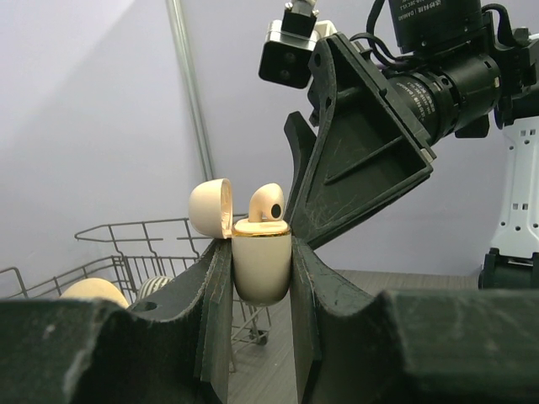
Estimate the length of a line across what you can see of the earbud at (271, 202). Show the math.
Physical size ≈ 1.3 cm
Edges: (250, 202), (283, 202)
Size in pixels = 283 - 250 = 33 px
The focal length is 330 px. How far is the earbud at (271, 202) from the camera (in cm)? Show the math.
Depth = focal length * physical size / size in pixels = 330 * 1.3 / 33 = 13.0 cm
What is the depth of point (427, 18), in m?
0.219
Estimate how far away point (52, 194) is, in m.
0.679
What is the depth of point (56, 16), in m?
0.690
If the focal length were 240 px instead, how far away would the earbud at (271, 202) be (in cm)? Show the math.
Depth = focal length * physical size / size in pixels = 240 * 1.3 / 33 = 9.5 cm
